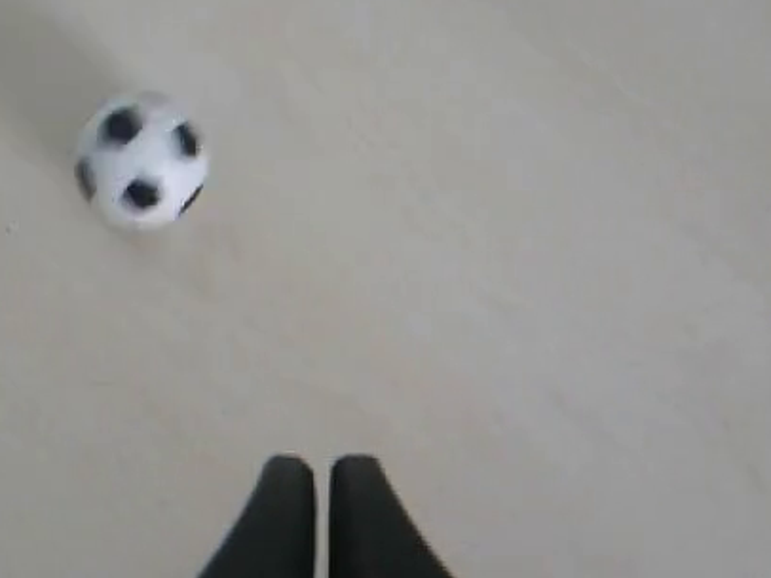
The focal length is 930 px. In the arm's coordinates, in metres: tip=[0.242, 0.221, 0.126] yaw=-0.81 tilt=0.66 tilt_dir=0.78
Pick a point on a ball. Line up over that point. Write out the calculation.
Ball: at (139, 162)
Spot straight below the gripper: (328, 549)
Gap right in the picture ~ -0.055 m
Gap up in the picture ~ 0.102 m
Picture right, in the arm's axes = (cos(yaw), sin(yaw)) = (cos(-0.81), sin(-0.81)) = (0.689, -0.724)
Picture up, in the arm's axes = (-sin(yaw), cos(yaw)) = (0.724, 0.689)
Move = gap right * picture right + gap up * picture up = -0.055 * (0.689, -0.724) + 0.102 * (0.724, 0.689) = (0.036, 0.110) m
New position = tip + move = (0.242, 0.221) + (0.036, 0.110) = (0.278, 0.331) m
Distance to move = sqrt(0.036**2 + 0.110**2) = 0.116 m
Lined up before the move (within 0.02 m)? 0.116 >= 0.02, so no
